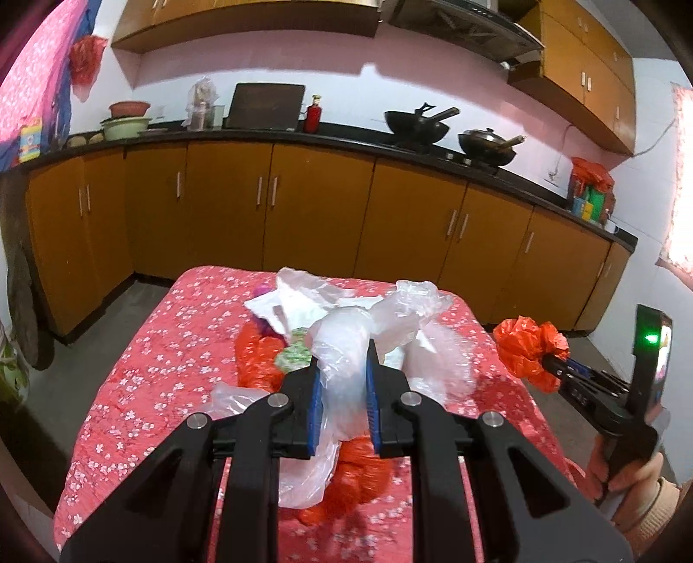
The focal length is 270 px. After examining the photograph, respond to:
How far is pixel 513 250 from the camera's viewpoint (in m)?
1.076

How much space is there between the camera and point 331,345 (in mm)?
114

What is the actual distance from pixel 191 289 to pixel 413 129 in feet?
3.571

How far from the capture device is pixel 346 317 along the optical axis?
12.8cm

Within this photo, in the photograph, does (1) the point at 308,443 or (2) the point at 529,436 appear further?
(2) the point at 529,436

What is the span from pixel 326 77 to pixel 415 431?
1643 millimetres

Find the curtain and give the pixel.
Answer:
(682, 182)

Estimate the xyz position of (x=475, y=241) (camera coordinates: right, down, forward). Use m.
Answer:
(0.565, -0.174, 1.060)

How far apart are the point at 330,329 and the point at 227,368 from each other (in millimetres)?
217

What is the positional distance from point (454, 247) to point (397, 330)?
3.453 ft

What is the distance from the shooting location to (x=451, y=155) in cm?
106.8

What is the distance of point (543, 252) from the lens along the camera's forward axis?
42.38 inches

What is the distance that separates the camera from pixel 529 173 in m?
1.404

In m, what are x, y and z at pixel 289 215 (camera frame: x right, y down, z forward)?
(-0.219, -0.259, 1.002)

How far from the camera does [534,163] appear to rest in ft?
4.503

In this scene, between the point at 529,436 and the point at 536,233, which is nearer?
the point at 529,436

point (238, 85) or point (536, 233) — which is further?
point (238, 85)

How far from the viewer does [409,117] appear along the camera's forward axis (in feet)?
3.174
